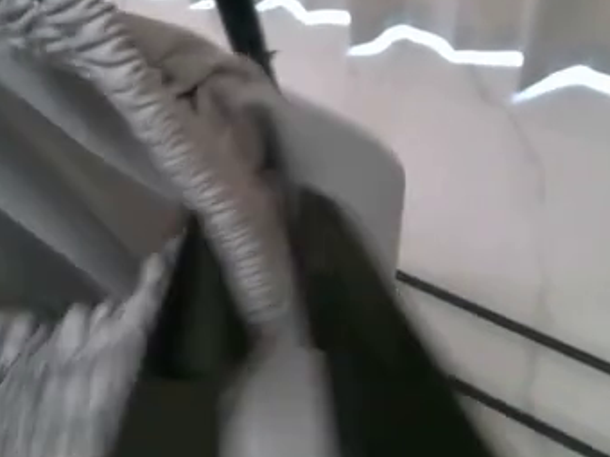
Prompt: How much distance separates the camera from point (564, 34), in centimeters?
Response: around 123.9 centimeters

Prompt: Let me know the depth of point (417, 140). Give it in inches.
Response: around 52.3 inches

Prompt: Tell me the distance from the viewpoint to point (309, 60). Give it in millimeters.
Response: around 1496 millimeters

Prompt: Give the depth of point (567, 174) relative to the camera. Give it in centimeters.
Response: around 122.5 centimeters

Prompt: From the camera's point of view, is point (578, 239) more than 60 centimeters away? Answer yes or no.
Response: yes

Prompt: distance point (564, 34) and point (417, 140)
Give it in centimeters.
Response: around 34.5 centimeters

